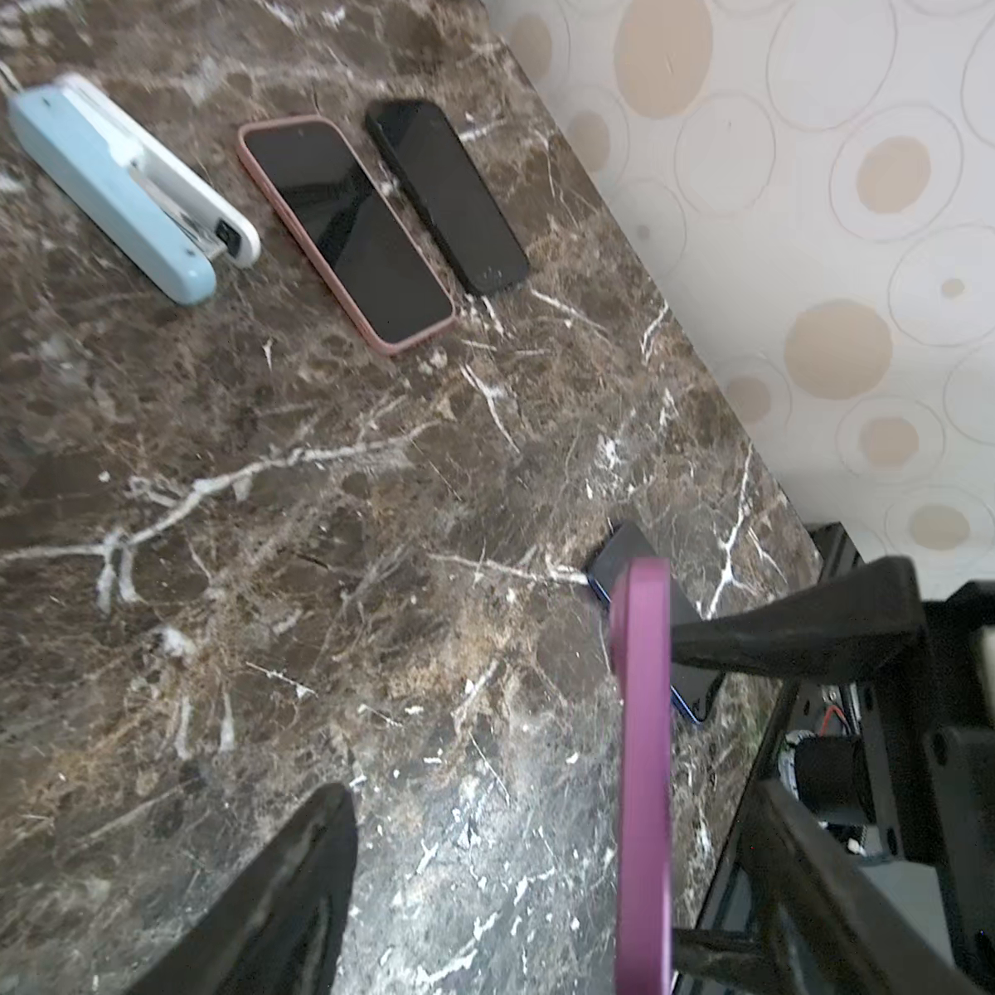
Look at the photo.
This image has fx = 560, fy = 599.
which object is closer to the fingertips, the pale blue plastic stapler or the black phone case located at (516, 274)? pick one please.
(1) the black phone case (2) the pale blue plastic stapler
(2)
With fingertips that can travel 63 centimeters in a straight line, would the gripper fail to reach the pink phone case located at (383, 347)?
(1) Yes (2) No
(2)
